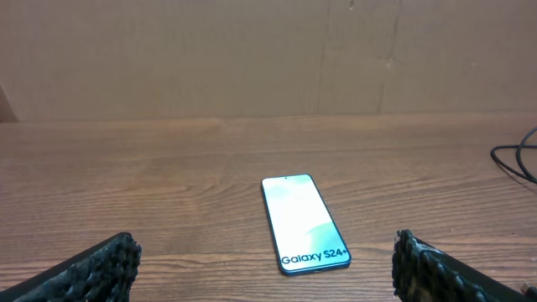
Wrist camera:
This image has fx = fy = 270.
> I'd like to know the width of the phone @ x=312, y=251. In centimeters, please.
That'd be about 7.3 cm.
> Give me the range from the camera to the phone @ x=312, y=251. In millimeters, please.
287 mm.
